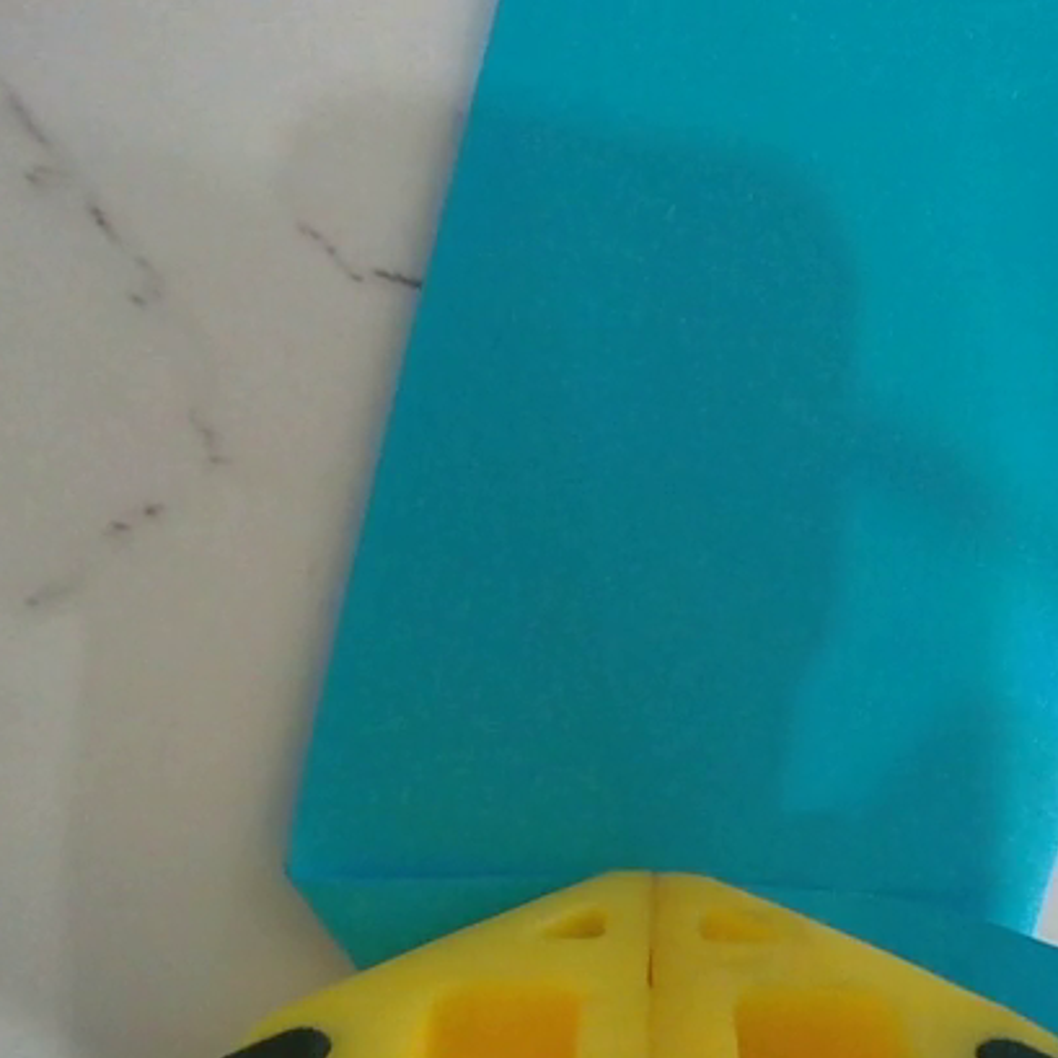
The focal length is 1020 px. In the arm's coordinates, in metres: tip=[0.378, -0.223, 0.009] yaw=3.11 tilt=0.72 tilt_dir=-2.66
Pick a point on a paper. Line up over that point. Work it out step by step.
Paper: pixel (800, 464)
Spot straight below the gripper: (651, 929)
Gap right in the picture: about 0.017 m
Gap up in the picture: about 0.044 m
Picture right, in the arm's axes = (cos(yaw), sin(yaw)) = (cos(3.11), sin(3.11)) = (-1.000, 0.032)
Picture up, in the arm's axes = (-sin(yaw), cos(yaw)) = (-0.032, -1.000)
Move = gap right * picture right + gap up * picture up = 0.017 * (-1.000, 0.032) + 0.044 * (-0.032, -1.000) = (-0.018, -0.043) m
New position = tip + move = (0.378, -0.223) + (-0.018, -0.043) = (0.360, -0.266) m
Length of the move = sqrt((-0.018)^2 + (-0.043)^2) = 0.047 m
Lined up already (within 0.02 m)? 0.047 >= 0.02, so no
